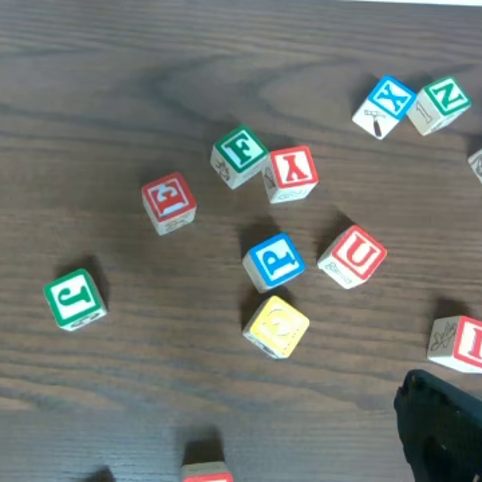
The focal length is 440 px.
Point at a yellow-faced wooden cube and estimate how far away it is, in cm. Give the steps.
Pixel: (277, 326)
Edges: (256, 313), (297, 343)
Span in the image = sqrt((297 - 256)^2 + (343 - 313)^2) = 51 px
Real span ≈ 3.2 cm
Distance = focal length * real span / span in the image = 440 * 3.2 / 51 = 27.6 cm
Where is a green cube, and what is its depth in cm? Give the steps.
Pixel: (71, 293)
Edges: (63, 278), (86, 324)
Span in the image = sqrt((86 - 63)^2 + (324 - 278)^2) = 51 px
Real span ≈ 3.4 cm
Distance = focal length * real span / span in the image = 440 * 3.4 / 51 = 29.3 cm
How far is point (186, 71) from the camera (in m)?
0.370
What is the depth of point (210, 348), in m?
0.307
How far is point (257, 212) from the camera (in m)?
0.337
